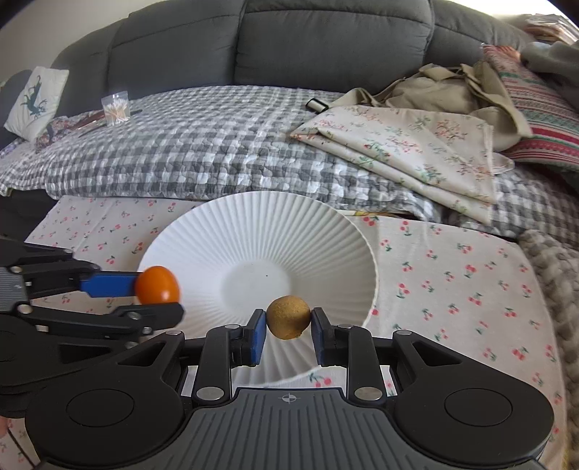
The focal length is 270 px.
How far is the point at x=431, y=58 from me, looking through this camera?
[A] 550.2 cm [B] 54.6 cm [C] 254.8 cm [D] 118.0 cm
B

quick q: the point at x=174, y=185 under 50 cm from the cam?
[A] Yes [B] No
A

From the camera's point of view, is the point at x=467, y=270 or the point at x=174, y=115 farther away?
[A] the point at x=467, y=270 [B] the point at x=174, y=115
B

